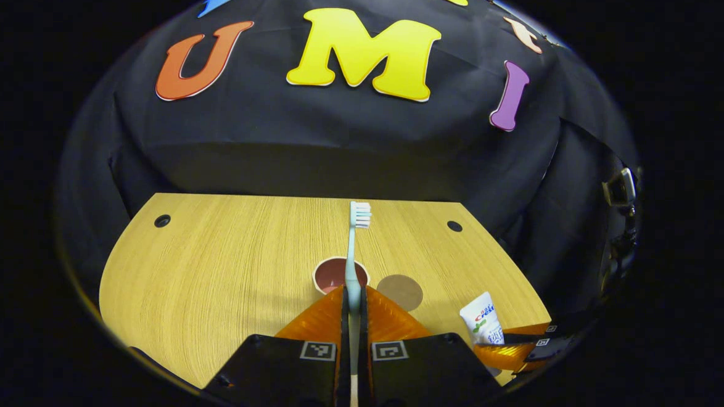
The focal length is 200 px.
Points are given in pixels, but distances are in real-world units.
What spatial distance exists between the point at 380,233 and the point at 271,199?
312 mm

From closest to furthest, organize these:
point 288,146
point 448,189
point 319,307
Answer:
point 319,307 → point 288,146 → point 448,189

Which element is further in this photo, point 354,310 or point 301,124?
point 301,124

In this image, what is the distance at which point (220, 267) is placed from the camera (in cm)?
27.9

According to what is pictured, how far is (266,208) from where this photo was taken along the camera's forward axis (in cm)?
46.4

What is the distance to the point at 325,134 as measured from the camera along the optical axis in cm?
44.6

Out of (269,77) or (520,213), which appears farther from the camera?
(520,213)

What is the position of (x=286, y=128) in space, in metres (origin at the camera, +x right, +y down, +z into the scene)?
(-0.177, -0.203, 0.412)

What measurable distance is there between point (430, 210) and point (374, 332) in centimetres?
57.6

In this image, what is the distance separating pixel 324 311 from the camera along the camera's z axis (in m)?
0.098

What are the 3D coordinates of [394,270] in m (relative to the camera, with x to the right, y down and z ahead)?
(0.067, 0.153, 0.374)

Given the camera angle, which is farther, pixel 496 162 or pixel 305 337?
pixel 496 162

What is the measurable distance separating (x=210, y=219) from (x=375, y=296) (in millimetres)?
456

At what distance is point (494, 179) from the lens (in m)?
0.630

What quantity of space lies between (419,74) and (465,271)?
0.558m

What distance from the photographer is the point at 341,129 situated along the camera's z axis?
44.7 centimetres

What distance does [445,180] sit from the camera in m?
0.622

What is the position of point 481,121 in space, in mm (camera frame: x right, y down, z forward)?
(376, -293, 486)

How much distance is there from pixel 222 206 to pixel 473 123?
0.765 meters

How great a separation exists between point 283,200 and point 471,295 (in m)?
0.538

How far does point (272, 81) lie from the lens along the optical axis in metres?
0.330

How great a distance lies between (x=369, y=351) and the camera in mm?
61

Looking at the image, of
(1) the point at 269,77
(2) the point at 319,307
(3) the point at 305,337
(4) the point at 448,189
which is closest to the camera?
(3) the point at 305,337
